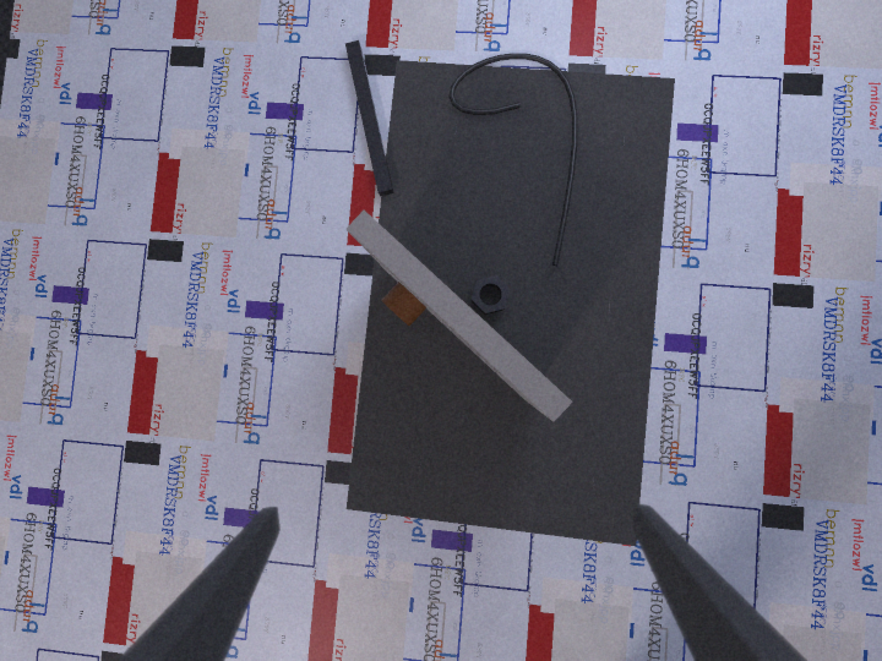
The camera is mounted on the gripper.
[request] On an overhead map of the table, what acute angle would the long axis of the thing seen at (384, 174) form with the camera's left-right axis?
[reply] approx. 77°
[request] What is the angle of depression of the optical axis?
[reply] approx. 85°
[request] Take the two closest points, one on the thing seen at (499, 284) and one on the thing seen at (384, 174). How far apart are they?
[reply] approx. 0.145 m
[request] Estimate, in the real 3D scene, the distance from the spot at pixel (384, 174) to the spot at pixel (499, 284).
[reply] approx. 0.185 m
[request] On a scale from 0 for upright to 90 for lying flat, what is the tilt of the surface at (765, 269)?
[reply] approx. 90°
